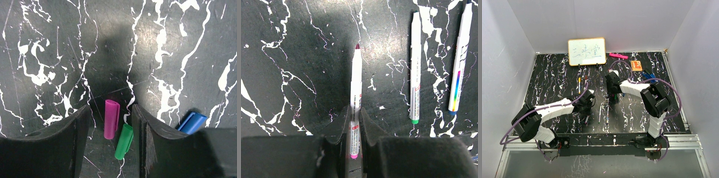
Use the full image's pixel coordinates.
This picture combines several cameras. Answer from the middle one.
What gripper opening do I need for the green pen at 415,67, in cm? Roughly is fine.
Probably around 1cm.
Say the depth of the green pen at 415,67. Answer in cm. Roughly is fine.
15cm from the camera.
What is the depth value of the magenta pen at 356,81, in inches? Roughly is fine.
The magenta pen at 356,81 sits about 5in away.
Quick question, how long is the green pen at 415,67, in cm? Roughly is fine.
It's 13cm long.
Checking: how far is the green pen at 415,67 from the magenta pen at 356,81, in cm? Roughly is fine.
Best guess: 7cm.
